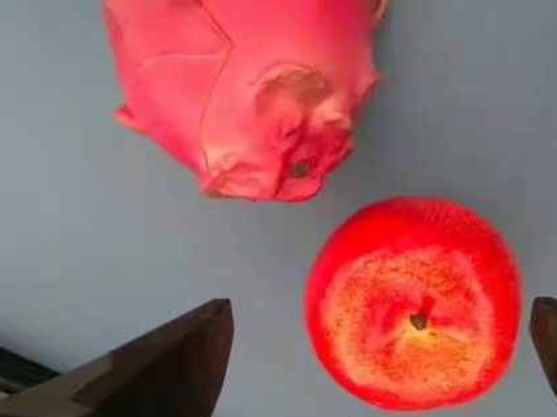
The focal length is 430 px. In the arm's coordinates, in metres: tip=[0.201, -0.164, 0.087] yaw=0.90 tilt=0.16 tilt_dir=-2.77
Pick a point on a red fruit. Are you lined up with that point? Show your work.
Red fruit: at (412, 295)
Spot straight below the gripper: (385, 284)
Offset right in the picture: about 0.008 m
Offset up in the picture: about -0.002 m
Picture right, in the arm's axes = (cos(yaw), sin(yaw)) = (cos(0.90), sin(0.90)) = (0.622, 0.783)
Picture up, in the arm's axes = (-sin(yaw), cos(yaw)) = (-0.783, 0.622)
Move = offset right * picture right + offset up * picture up = 0.008 * (0.622, 0.783) + (-0.002) * (-0.783, 0.622) = (0.007, 0.005) m
Goal = tip + move = (0.201, -0.164) + (0.007, 0.005) = (0.208, -0.159) m
Length of the move = sqrt(0.007^2 + 0.005^2) = 0.009 m
Lined up (within 0.02 m)? 0.009 < 0.02, so yes
